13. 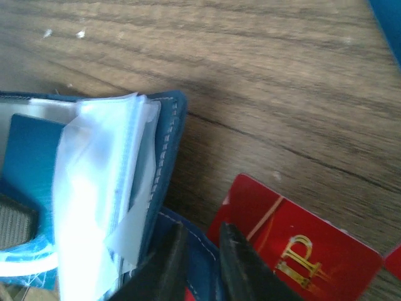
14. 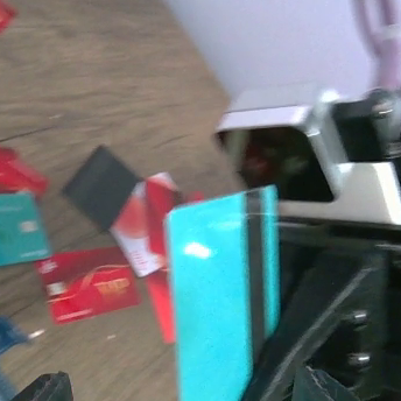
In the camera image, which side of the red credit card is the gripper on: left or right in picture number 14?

right

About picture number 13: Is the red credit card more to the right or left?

right

